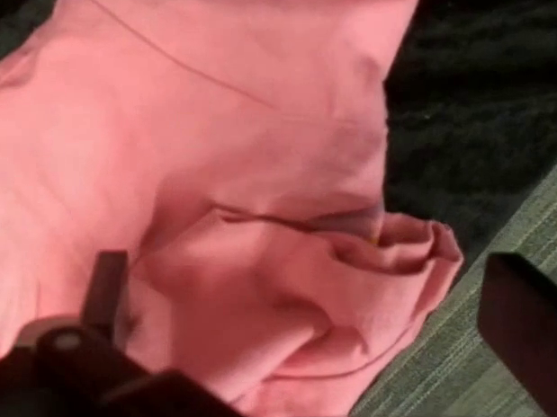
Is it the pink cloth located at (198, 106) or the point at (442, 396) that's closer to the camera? the pink cloth located at (198, 106)
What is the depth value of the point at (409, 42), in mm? around 202 millimetres
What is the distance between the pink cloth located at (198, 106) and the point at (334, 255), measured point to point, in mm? around 55 millimetres
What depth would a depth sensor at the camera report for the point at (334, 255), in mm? around 184 millimetres
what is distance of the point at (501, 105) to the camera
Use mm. around 218 millimetres
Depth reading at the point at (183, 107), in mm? around 168 millimetres
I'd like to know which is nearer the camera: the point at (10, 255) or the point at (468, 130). the point at (10, 255)
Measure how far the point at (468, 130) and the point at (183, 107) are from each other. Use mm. around 100 millimetres
